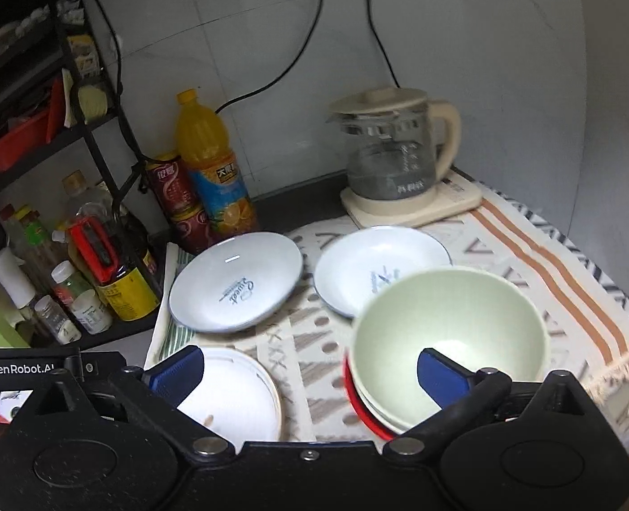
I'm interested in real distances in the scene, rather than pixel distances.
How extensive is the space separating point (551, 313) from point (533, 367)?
0.174m

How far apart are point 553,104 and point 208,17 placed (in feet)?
2.759

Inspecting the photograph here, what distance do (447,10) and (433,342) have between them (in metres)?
0.621

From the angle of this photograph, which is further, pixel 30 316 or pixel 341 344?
pixel 30 316

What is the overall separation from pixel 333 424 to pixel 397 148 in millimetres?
360

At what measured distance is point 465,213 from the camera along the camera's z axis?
514 millimetres

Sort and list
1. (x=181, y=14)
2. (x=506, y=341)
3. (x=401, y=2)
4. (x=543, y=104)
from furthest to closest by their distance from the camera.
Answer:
(x=543, y=104) → (x=401, y=2) → (x=181, y=14) → (x=506, y=341)

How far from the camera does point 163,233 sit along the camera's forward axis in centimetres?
58.0

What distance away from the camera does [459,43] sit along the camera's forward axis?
534 mm

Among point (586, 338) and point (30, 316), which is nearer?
point (586, 338)

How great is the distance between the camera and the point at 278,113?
1.813 feet

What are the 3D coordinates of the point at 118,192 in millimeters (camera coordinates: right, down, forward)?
(-263, -87, 388)

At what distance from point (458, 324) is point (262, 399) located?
20.6cm

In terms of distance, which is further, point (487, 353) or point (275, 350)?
point (275, 350)

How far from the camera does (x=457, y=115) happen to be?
489mm

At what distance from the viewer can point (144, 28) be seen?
1.318 feet

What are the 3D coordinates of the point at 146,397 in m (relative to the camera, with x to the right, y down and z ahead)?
(-0.041, 0.035, 0.069)

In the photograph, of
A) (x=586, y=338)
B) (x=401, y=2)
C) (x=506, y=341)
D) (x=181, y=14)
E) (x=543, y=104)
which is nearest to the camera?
(x=506, y=341)

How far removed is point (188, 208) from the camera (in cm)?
53.9

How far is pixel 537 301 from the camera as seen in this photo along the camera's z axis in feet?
1.118

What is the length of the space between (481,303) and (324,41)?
19.26 inches

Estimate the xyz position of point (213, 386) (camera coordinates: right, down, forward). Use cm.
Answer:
(-11.4, 14.8, 34.4)

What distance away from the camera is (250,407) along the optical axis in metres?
0.315
